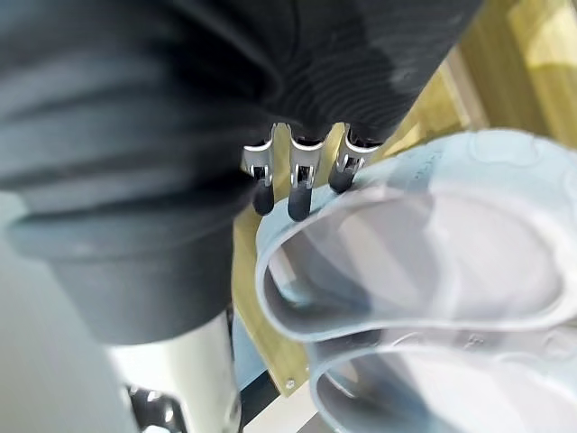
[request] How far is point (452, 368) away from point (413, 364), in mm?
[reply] About 27 mm apart.
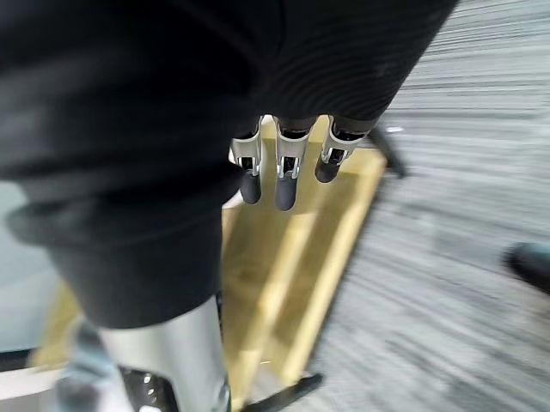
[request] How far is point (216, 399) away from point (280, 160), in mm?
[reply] About 116 mm apart.
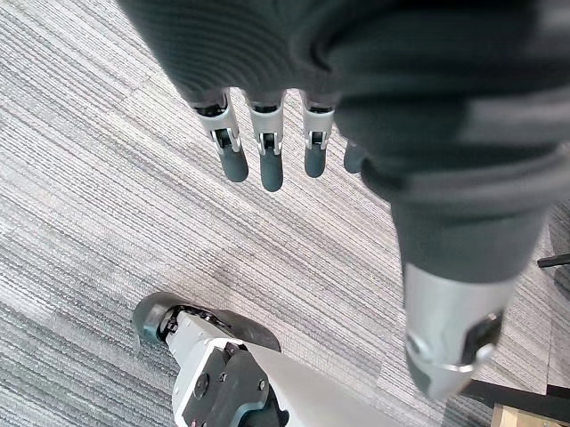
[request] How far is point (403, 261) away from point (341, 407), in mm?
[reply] About 74 mm apart.
